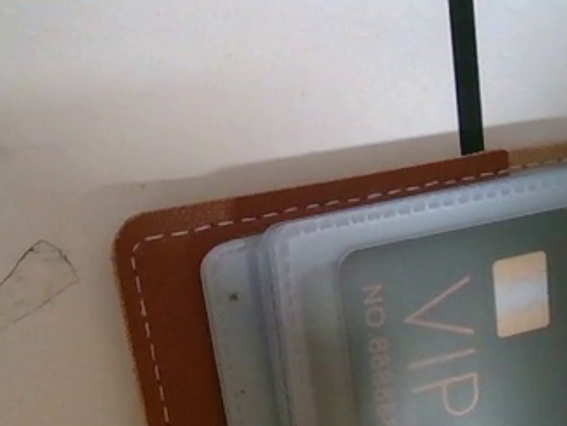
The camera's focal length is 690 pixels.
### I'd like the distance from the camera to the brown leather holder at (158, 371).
8.5 centimeters

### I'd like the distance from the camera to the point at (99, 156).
8.7 centimeters

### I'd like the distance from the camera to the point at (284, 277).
8.4 centimeters

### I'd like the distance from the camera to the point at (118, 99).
8.7 centimeters

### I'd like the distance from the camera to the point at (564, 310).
9.5 centimeters

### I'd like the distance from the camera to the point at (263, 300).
8.5 centimeters

